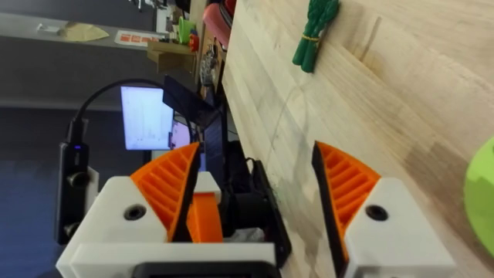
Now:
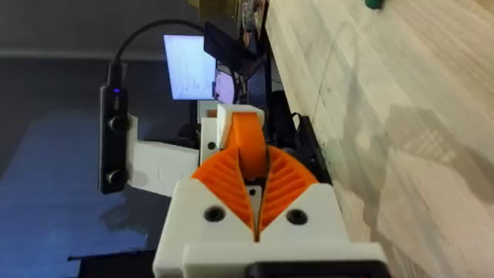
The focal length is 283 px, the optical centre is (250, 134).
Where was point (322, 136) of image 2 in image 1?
[273, 178]
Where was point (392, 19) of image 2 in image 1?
[321, 81]
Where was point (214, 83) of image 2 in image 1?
[170, 133]
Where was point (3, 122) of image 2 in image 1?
out of view
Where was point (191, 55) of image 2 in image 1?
[149, 106]
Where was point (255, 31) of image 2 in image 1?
[212, 85]
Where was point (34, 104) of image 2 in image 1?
out of view
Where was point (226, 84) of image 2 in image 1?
[182, 134]
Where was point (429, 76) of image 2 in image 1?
[349, 123]
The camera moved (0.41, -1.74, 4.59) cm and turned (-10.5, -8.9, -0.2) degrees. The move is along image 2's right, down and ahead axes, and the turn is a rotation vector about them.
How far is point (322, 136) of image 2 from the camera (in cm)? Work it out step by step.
Same point in image 1: (273, 178)
Lens distortion: small
With the camera's turn undone = (273, 178) rotated by (10.5, 8.9, 0.2) degrees = (318, 126)
Parallax in y = 126 - 136 = -10 px
Pixels from centre = 126 - 134 = -8 px
Depth = (focal length * move down - pixels from centre * move ahead) / parallax = (283 * (-1.74) - (-8) * 4.59) / (-10) = (-492.42 - (-36.72)) / (-10) = -455.7 / (-10) = 45.6 cm
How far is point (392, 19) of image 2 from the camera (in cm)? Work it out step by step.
Same point in image 1: (321, 81)
Lens distortion: small
With the camera's turn undone = (321, 81) rotated by (10.5, 8.9, 0.2) degrees = (376, 20)
Parallax in x = 376 - 392 = -16 px
Pixels from centre = 376 - 250 = 126 px
Depth = (focal length * move right - pixels from centre * move ahead) / parallax = (283 * 0.41 - 126 * 4.59) / (-16) = (116.03 - 578.34) / (-16) = -462.31 / (-16) = 28.9 cm
